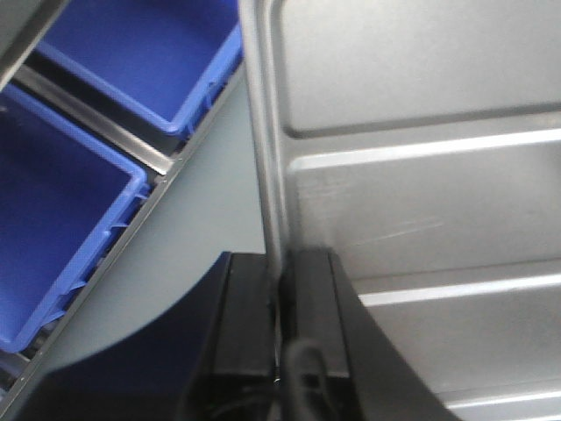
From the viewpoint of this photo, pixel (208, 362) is 0.067 meters away.
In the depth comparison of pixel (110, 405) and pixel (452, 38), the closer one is pixel (110, 405).
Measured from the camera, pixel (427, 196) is 0.117 meters away.
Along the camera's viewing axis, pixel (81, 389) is 0.054 meters out.
